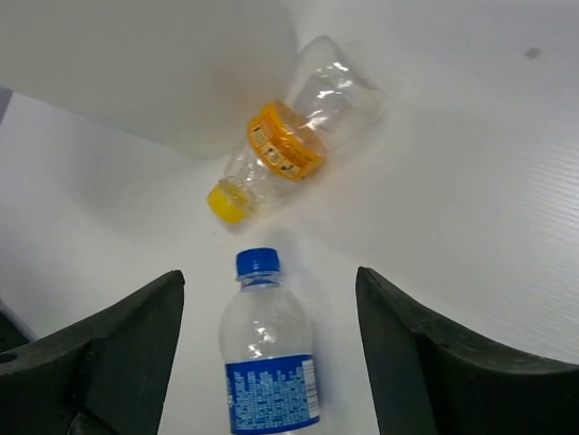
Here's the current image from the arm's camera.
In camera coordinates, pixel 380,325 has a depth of 11.3 cm.
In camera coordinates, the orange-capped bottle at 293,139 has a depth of 27.2 cm.
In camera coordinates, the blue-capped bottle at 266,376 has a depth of 24.0 cm.
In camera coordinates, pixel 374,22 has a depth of 31.8 cm.
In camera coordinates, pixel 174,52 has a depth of 24.5 cm.
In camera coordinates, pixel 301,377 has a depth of 24.7 cm.
